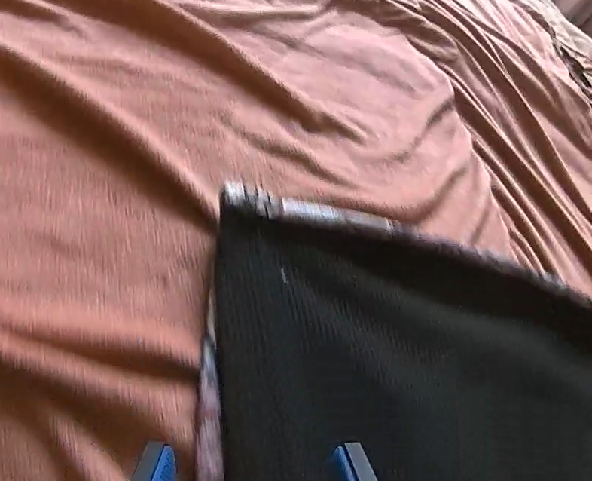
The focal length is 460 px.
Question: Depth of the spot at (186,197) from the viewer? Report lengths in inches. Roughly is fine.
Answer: 7 in.

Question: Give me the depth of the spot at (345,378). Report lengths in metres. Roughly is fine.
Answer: 0.15 m.

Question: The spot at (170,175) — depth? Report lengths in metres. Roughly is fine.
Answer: 0.19 m.

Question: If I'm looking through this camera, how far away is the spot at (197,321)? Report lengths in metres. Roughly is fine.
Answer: 0.15 m.

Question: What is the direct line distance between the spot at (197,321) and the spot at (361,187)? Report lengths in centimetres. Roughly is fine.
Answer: 12 cm.

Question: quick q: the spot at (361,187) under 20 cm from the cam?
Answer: No.

